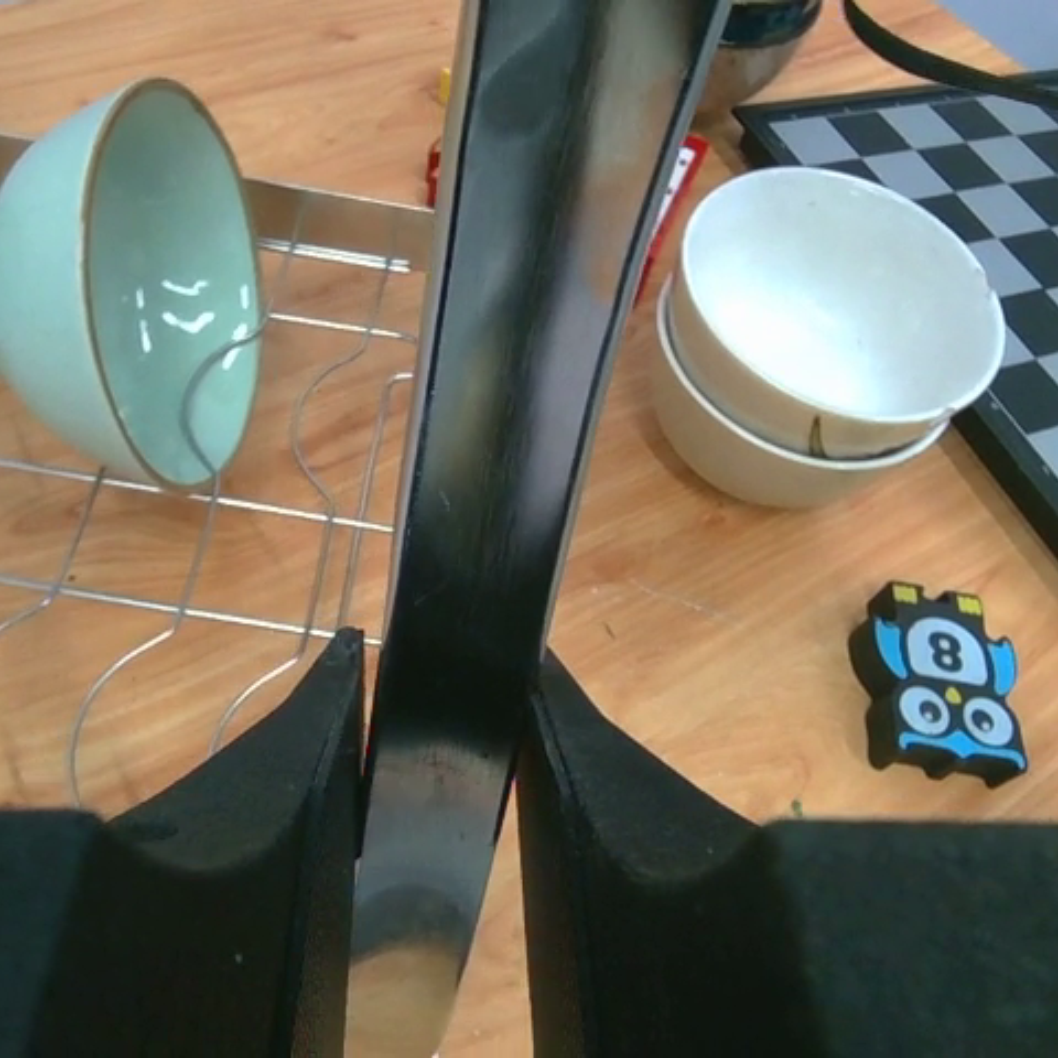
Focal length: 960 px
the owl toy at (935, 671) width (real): 5.1 centimetres.
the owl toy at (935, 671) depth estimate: 33.6 centimetres.
